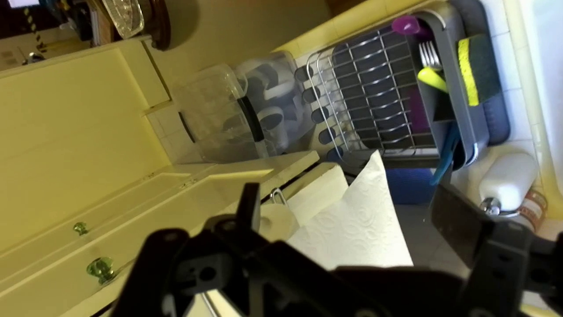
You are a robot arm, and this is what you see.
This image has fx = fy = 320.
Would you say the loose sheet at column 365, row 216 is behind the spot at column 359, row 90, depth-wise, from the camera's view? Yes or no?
no
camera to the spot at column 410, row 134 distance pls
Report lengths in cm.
about 76.5cm
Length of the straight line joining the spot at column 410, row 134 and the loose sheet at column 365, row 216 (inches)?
about 18.3in
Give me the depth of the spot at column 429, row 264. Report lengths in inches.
about 27.0in
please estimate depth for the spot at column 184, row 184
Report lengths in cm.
about 86.1cm
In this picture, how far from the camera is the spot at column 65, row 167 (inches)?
about 43.0in
